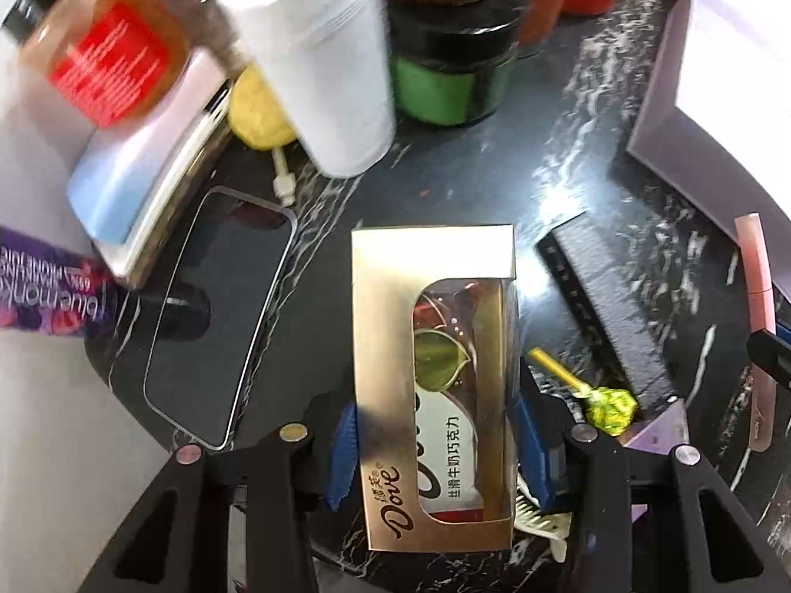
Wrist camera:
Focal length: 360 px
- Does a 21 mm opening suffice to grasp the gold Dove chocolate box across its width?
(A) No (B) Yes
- A
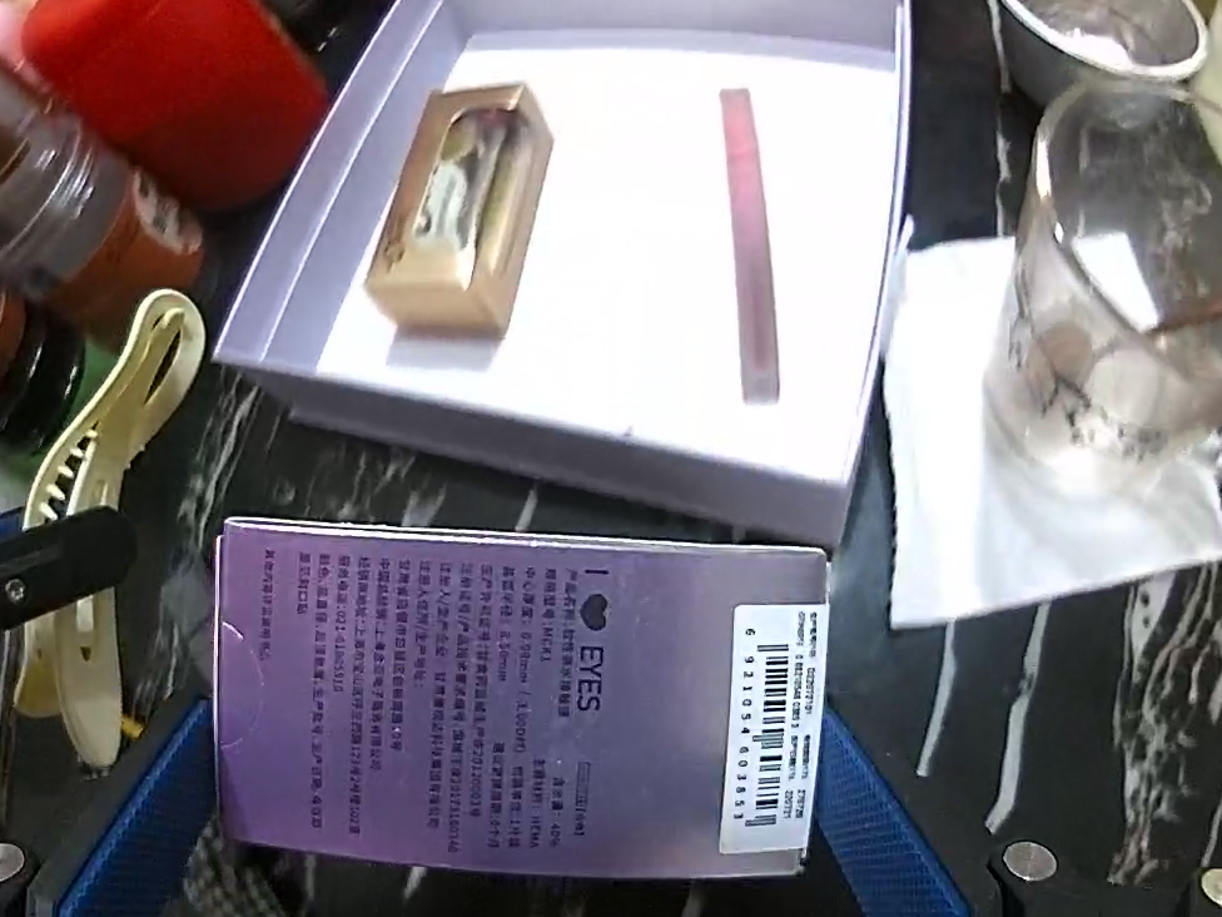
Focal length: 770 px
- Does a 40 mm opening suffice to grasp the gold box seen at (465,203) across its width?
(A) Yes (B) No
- B
